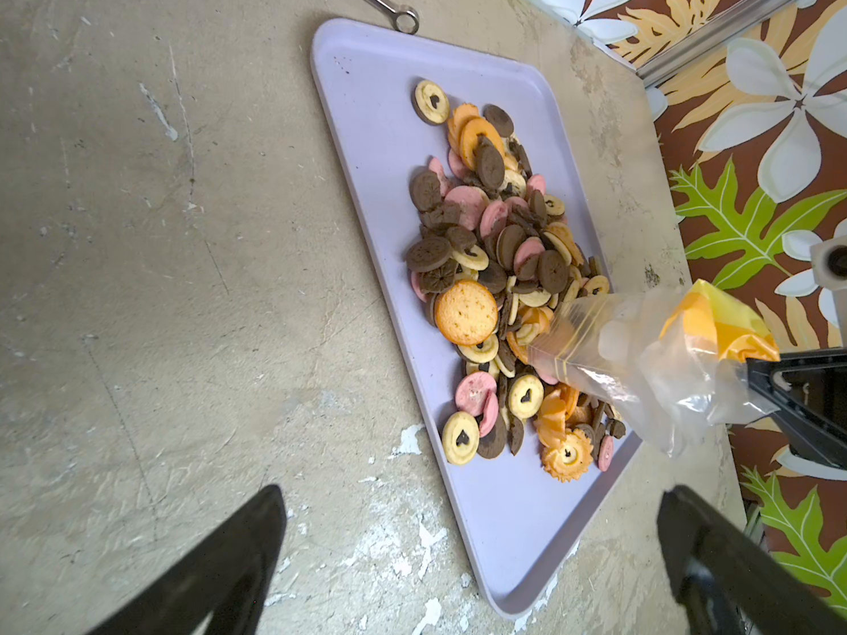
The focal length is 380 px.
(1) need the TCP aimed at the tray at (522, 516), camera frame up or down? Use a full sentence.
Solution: Judging by the wrist camera, the tool tip reaches alignment with the tray by moving down.
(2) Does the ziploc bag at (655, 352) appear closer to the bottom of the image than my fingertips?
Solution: No.
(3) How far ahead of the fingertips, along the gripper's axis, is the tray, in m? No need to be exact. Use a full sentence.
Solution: Measured along the approach axis, the fingertips are short of the tray by 0.12 m.
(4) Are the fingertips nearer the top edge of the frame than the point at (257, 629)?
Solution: Yes.
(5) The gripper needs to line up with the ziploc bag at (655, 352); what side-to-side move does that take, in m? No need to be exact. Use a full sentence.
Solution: The horizontal offset in the image from the tool tip to the ziploc bag is 0.10 m right.
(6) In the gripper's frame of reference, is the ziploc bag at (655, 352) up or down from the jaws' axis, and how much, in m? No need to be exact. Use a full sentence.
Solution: The TCP, moving up or down in the gripper's frame to center on the ziploc bag at (655, 352), needs to go 0.03 m down.
